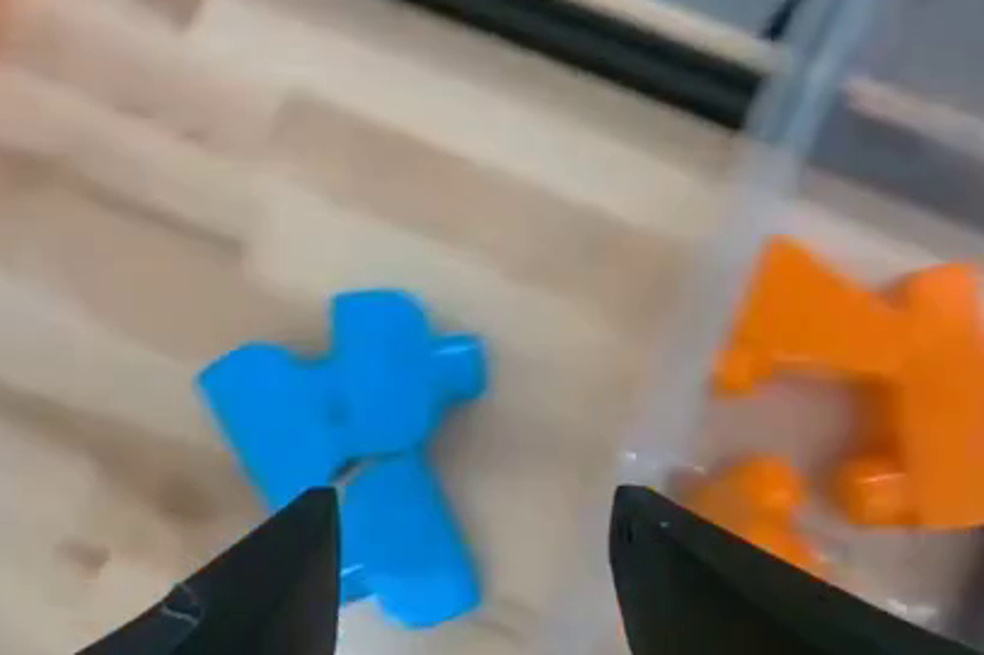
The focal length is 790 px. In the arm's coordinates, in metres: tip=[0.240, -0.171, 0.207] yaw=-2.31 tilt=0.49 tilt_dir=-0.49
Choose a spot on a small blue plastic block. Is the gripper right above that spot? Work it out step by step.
Small blue plastic block: at (339, 412)
Spot straight below the gripper: (514, 497)
Gap right in the image ≈ -0.066 m
Gap up in the image ≈ 0.033 m
Image right, in the arm's axes = (cos(yaw), sin(yaw)) = (cos(-2.31), sin(-2.31)) = (-0.674, -0.739)
Image up, in the arm's axes = (-sin(yaw), cos(yaw)) = (0.739, -0.674)
Move = gap right * image right + gap up * image up = -0.066 * (-0.674, -0.739) + 0.033 * (0.739, -0.674) = (0.069, 0.027) m
Goal = tip + move = (0.240, -0.171) + (0.069, 0.027) = (0.309, -0.144) m
Length of the move = sqrt(0.069^2 + 0.027^2) = 0.074 m
Lined up (within 0.02 m)? 0.074 >= 0.02, so no
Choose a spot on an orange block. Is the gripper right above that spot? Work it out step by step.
Orange block: at (818, 327)
Spot straight below the gripper: (514, 497)
Gap right in the image ≈ 0.112 m
Gap up in the image ≈ 0.063 m
Image right, in the arm's axes = (cos(yaw), sin(yaw)) = (cos(-2.31), sin(-2.31)) = (-0.674, -0.739)
Image up, in the arm's axes = (-sin(yaw), cos(yaw)) = (0.739, -0.674)
Move = gap right * image right + gap up * image up = 0.112 * (-0.674, -0.739) + 0.063 * (0.739, -0.674) = (-0.029, -0.125) m
Goal = tip + move = (0.240, -0.171) + (-0.029, -0.125) = (0.211, -0.296) m
Length of the move = sqrt((-0.029)^2 + (-0.125)^2) = 0.128 m
Lined up (within 0.02 m)? 0.128 >= 0.02, so no
